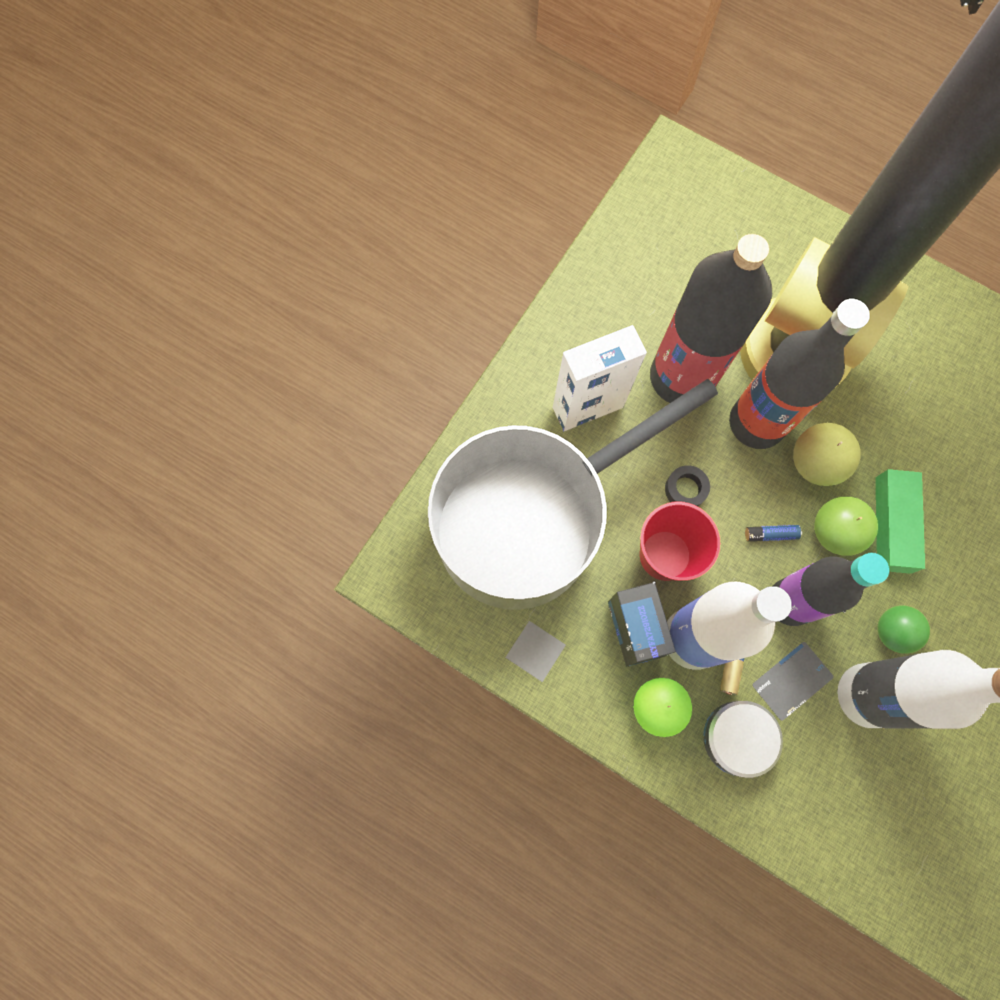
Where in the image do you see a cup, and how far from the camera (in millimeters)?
(678, 542), 1065 millimeters

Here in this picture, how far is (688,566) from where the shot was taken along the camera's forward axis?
105.0 cm

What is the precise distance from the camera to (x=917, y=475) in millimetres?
1058

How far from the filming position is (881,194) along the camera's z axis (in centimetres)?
81.2

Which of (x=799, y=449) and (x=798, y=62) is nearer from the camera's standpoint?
(x=799, y=449)

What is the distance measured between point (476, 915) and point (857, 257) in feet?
4.141

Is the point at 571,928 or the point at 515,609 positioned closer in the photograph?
the point at 515,609

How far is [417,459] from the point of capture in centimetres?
175.2

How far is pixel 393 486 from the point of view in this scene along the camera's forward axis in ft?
5.699

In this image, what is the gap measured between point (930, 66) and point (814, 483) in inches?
59.77

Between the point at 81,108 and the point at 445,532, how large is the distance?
61.98 inches

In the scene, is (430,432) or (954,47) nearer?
(430,432)

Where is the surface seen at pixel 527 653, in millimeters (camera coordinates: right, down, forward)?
(33, 185, 1030)

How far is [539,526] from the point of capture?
1.068m

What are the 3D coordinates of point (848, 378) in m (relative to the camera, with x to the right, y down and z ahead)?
(0.461, -0.161, 1.129)

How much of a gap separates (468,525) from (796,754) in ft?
1.563

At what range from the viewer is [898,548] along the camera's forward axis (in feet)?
3.393

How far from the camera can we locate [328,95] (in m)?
1.976
